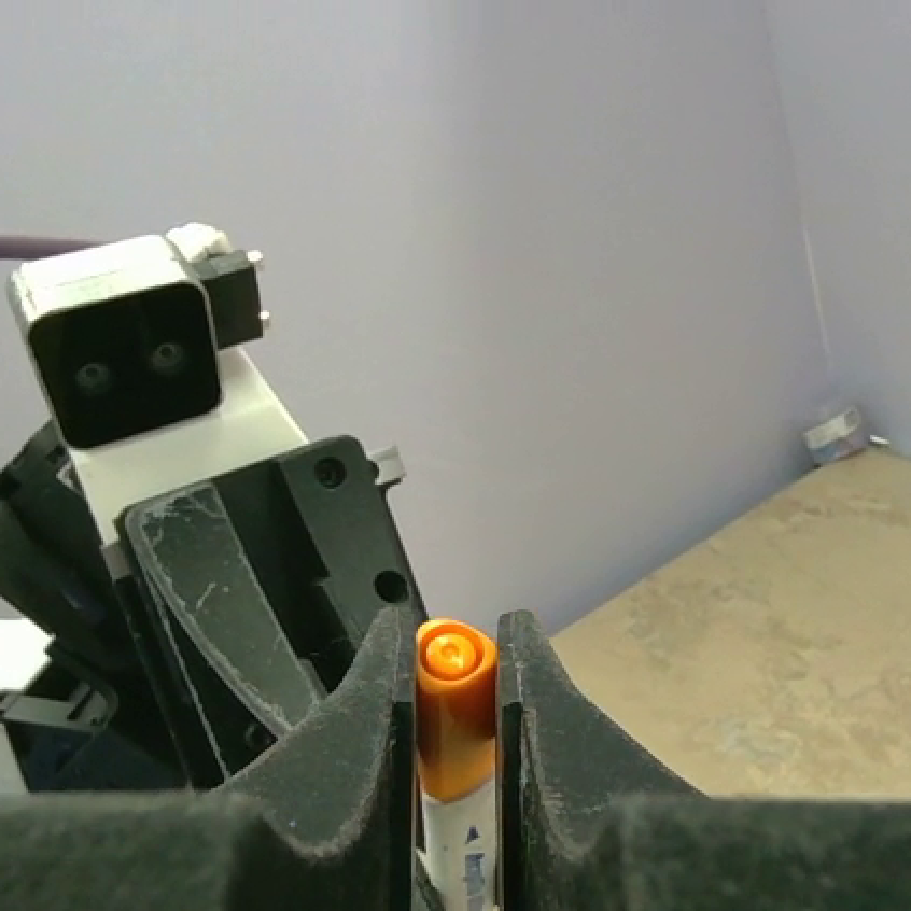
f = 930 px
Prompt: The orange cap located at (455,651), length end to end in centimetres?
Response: 2.5cm

